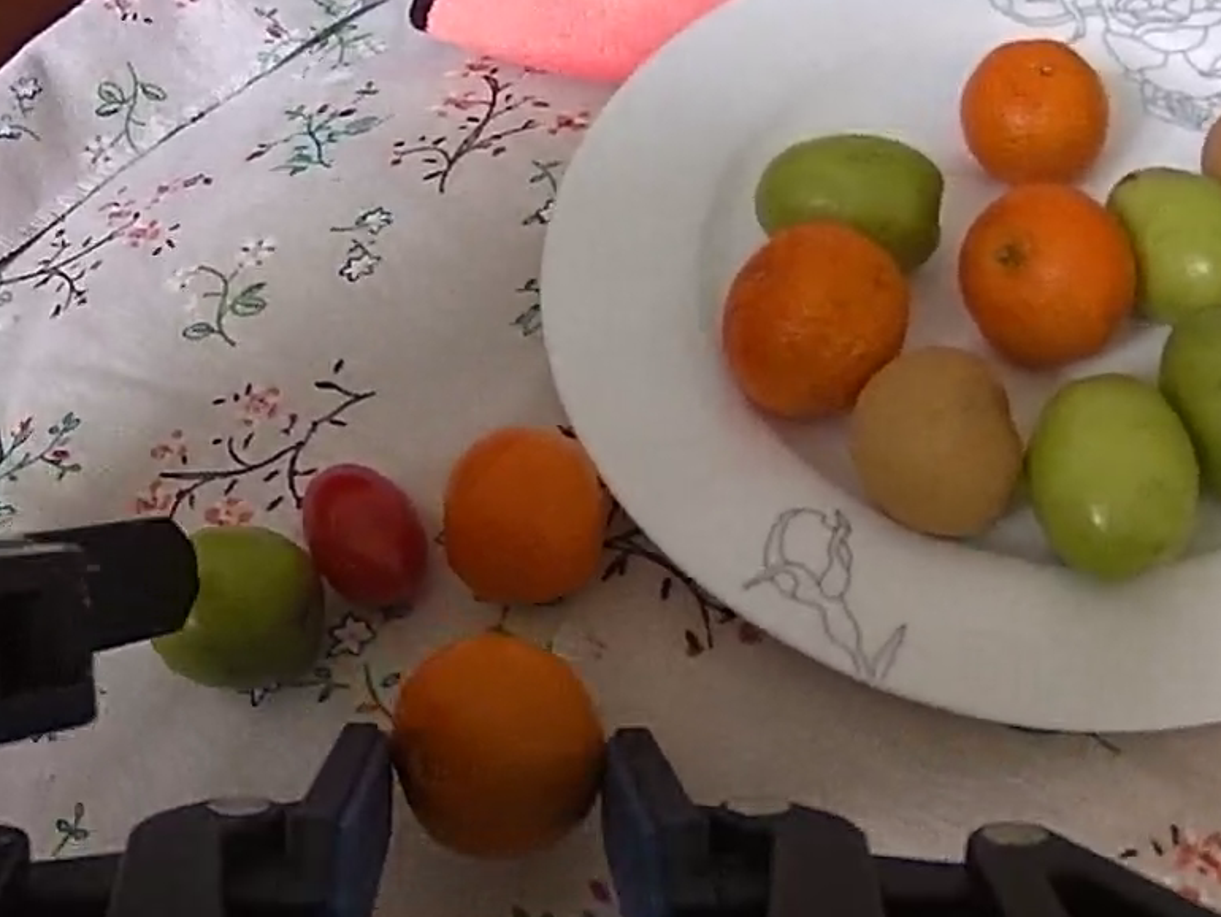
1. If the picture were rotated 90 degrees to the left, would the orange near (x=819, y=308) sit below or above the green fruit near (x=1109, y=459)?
below
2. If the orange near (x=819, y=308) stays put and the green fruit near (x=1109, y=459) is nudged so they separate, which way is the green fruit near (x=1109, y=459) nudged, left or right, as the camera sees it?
right
